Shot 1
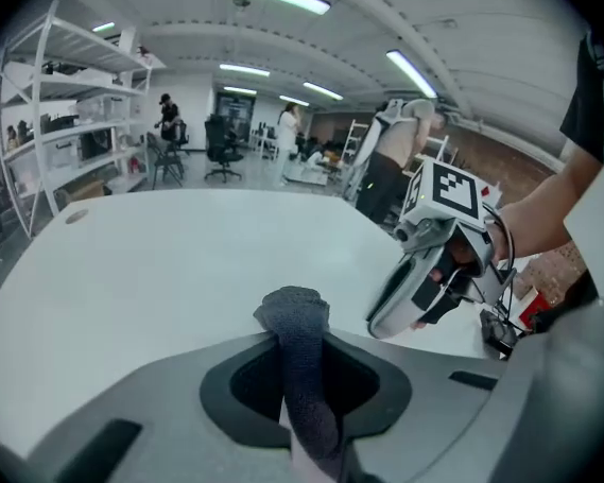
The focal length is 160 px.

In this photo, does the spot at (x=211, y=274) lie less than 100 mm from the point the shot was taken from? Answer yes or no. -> no
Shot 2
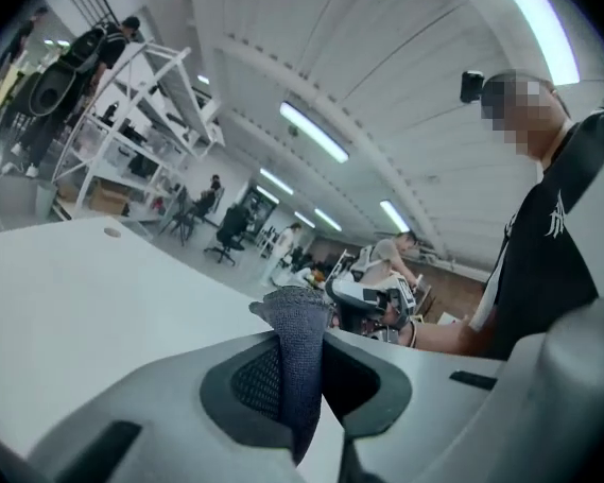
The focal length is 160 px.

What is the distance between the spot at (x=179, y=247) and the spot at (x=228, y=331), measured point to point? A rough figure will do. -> about 2956 mm
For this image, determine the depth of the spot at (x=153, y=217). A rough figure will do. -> about 2281 mm
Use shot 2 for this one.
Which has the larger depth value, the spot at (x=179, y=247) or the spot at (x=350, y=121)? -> the spot at (x=179, y=247)
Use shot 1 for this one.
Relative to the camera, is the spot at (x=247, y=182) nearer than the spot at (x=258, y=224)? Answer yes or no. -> no
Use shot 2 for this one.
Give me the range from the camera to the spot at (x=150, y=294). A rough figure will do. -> about 269 mm
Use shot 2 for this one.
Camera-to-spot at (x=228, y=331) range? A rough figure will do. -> about 355 mm
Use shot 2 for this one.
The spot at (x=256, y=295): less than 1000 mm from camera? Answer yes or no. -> no
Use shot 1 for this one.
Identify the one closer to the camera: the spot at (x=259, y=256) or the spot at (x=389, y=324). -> the spot at (x=389, y=324)
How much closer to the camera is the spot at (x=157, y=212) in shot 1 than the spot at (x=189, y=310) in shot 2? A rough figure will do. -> 97 mm
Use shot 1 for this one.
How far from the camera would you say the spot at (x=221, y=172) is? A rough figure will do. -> about 2920 mm
